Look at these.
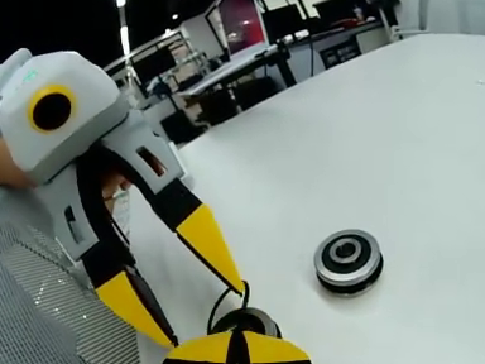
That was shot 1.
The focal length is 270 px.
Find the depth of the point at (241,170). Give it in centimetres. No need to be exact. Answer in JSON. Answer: {"value_cm": 36}
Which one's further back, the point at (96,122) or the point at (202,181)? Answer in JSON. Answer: {"value": "point at (202,181)"}
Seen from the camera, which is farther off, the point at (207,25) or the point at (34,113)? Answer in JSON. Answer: {"value": "point at (207,25)"}
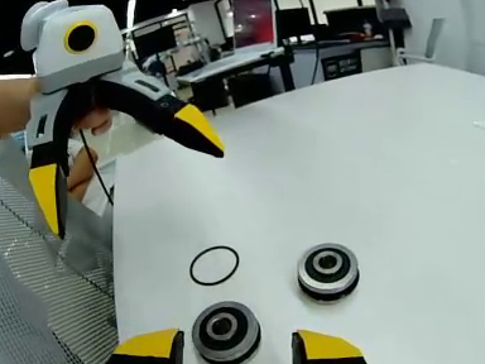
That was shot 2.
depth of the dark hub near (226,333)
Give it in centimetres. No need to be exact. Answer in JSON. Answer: {"value_cm": 14}
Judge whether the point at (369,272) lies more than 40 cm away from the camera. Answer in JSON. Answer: {"value": false}
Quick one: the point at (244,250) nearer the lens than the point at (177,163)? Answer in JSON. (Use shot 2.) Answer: {"value": true}
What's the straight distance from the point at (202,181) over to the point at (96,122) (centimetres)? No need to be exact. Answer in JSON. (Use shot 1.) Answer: {"value_cm": 25}
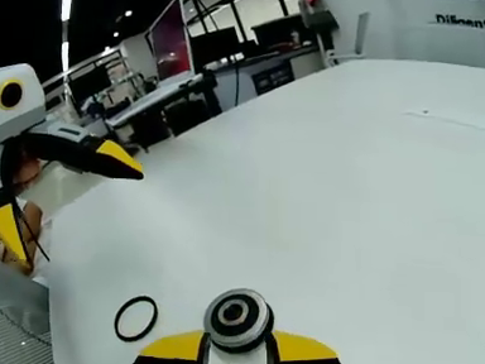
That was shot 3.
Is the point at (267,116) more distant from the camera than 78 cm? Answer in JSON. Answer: {"value": false}
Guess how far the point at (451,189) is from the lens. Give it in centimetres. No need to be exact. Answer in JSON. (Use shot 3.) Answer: {"value_cm": 20}
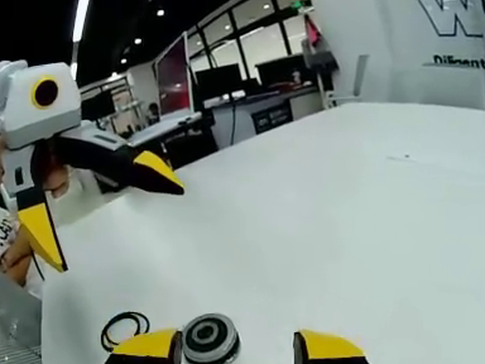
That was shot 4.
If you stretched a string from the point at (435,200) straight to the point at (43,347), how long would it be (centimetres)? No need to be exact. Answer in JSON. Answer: {"value_cm": 49}
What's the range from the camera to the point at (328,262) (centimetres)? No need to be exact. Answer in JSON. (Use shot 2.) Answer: {"value_cm": 17}
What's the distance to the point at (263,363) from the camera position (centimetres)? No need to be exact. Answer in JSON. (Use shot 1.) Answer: {"value_cm": 7}
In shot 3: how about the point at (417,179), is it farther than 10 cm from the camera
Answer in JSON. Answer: {"value": true}
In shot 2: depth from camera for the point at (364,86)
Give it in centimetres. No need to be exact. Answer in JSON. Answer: {"value_cm": 61}
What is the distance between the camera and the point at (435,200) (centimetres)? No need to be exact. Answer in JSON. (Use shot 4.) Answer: {"value_cm": 27}
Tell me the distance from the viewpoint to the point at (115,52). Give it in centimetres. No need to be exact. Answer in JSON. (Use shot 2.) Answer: {"value_cm": 19}
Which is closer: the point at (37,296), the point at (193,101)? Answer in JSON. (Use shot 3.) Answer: {"value": "point at (37,296)"}
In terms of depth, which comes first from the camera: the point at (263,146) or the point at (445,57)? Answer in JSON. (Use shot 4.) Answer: {"value": "point at (263,146)"}
